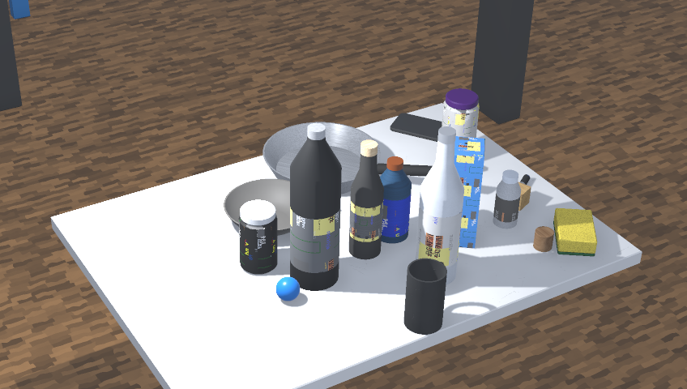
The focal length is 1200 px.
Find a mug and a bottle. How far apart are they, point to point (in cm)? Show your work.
Mug: pixel (424, 296), depth ≈ 199.0 cm
Bottle: pixel (366, 206), depth ≈ 214.2 cm
Gap across the image ≈ 17.5 cm
Depth gap = 214.2 - 199.0 = 15.2 cm
Straight-line distance = sqrt(gap across the image^2 + depth gap^2) = sqrt(17.5^2 + 15.2^2) = 23.2 cm
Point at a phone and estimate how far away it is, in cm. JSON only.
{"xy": [416, 126], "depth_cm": 259.9}
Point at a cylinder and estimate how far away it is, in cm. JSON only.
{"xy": [544, 239], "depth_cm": 222.5}
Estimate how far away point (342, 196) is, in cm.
238.1
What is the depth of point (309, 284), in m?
2.121
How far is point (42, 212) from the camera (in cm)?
339.2
